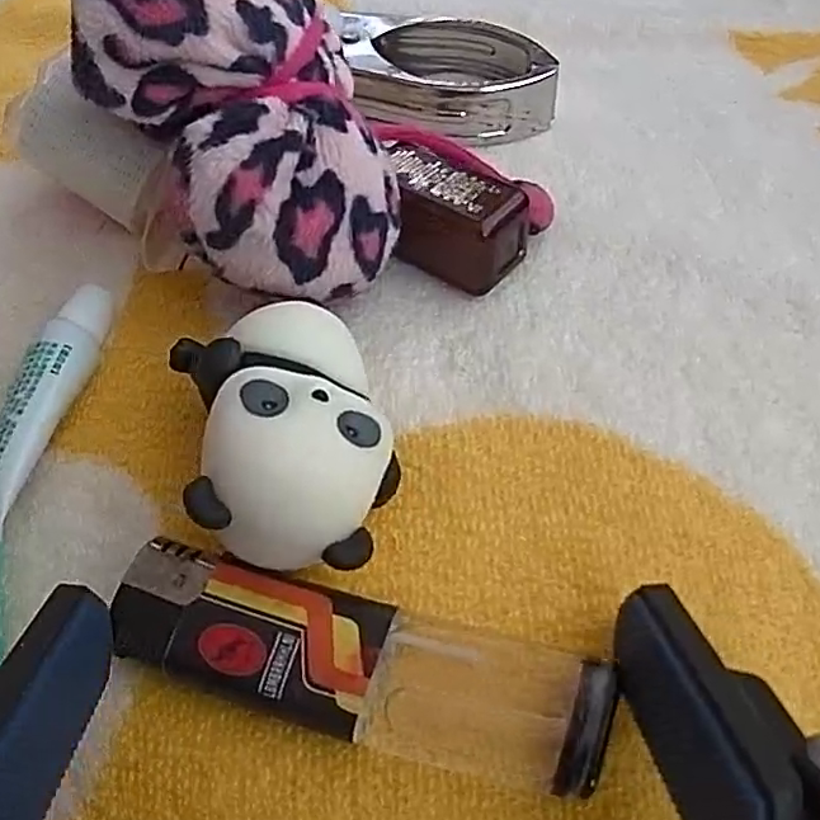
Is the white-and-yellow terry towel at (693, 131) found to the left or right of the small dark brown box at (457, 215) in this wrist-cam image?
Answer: right
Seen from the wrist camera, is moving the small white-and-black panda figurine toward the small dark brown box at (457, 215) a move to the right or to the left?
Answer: right
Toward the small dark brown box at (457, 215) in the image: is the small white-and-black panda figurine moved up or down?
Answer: up
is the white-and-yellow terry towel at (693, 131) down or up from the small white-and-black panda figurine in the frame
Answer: up
